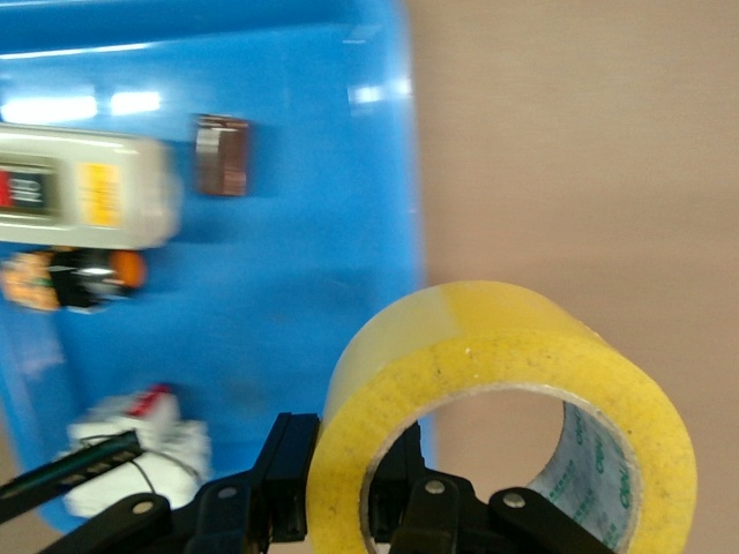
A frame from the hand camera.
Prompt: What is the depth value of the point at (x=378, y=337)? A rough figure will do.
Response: 0.13 meters

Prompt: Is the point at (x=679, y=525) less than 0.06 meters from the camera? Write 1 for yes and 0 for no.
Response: 0

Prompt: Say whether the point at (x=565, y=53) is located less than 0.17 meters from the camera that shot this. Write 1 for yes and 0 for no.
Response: 0

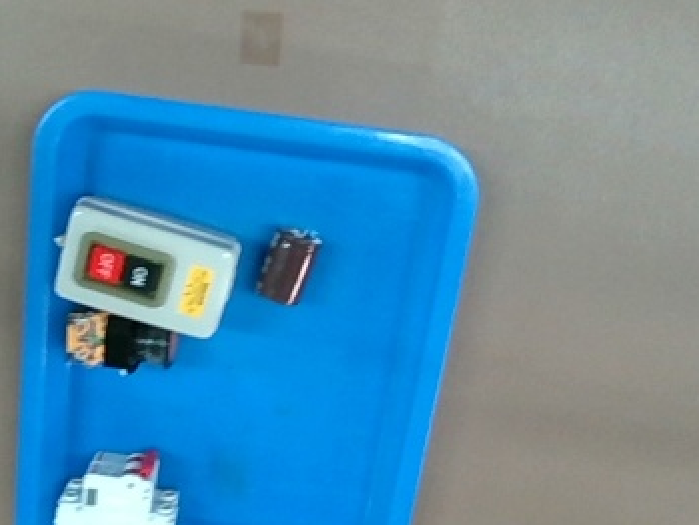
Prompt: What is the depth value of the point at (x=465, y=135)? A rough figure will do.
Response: 0.49 meters

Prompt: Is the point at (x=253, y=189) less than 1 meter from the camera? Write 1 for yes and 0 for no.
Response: 1

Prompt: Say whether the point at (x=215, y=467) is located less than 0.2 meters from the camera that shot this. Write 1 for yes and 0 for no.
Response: 0

